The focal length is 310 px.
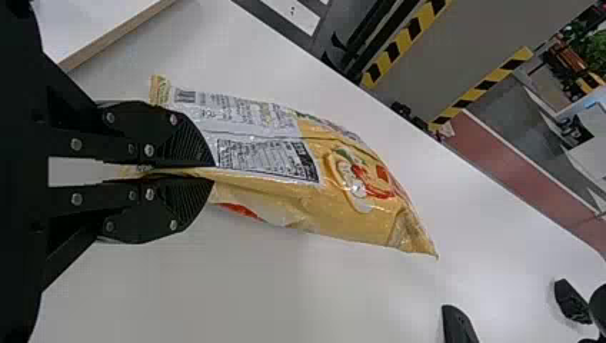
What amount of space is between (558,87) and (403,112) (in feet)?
17.714

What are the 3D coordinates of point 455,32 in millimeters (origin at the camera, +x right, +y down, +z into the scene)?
(906, -850, 1896)

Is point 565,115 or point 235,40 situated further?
point 565,115

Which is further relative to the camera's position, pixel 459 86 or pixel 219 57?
pixel 459 86

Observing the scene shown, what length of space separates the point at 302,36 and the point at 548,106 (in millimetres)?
5988

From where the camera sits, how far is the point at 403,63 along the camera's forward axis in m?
2.097

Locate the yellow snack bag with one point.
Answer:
(343, 172)

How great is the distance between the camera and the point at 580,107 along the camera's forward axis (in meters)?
5.565

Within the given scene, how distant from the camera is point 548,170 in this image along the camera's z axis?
3.779 meters

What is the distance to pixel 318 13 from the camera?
255.9cm

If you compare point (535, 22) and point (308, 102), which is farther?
point (535, 22)

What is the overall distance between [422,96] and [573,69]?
520.1 centimetres

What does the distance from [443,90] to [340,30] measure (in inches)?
39.94

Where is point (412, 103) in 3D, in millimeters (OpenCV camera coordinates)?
(768, -490, 2280)

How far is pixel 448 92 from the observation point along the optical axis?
85.04 inches

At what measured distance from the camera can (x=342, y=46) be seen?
7.941 feet

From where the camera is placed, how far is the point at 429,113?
230.1 centimetres

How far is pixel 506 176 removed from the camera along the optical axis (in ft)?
9.772
